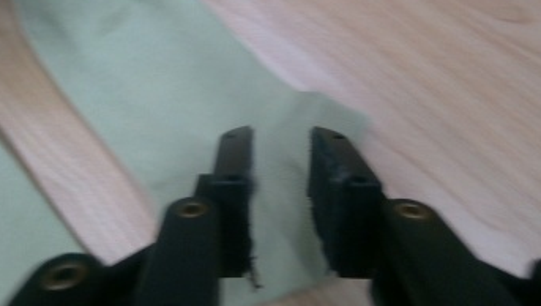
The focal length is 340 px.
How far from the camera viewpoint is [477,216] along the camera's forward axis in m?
0.143

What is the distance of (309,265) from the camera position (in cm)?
13.5

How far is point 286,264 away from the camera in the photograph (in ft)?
0.440

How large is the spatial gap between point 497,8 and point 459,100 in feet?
0.187

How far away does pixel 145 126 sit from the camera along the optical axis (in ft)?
0.488

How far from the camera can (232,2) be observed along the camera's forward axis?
0.170m

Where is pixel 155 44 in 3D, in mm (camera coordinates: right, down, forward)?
(-55, -52, 160)

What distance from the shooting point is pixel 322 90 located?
15.7 cm

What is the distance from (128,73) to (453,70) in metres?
0.151

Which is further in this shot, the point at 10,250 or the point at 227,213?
the point at 10,250

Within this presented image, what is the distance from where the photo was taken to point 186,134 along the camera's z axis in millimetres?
147

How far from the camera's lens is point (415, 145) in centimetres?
15.1

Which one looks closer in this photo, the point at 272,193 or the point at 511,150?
the point at 272,193

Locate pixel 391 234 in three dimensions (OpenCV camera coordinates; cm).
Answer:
(2.3, 1.5, 6.7)

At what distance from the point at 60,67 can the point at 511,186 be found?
207 mm

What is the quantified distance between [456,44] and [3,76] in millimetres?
217

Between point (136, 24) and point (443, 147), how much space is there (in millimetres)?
153

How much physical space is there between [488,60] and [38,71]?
21.2 centimetres

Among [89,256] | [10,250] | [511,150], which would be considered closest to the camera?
[89,256]

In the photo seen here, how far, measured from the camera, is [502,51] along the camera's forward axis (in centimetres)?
16.7

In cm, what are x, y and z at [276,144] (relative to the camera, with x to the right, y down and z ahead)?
(0.2, -0.4, 13.9)

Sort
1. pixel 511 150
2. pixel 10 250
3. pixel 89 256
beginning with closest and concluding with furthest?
pixel 89 256, pixel 10 250, pixel 511 150

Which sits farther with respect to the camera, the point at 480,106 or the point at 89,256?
the point at 480,106
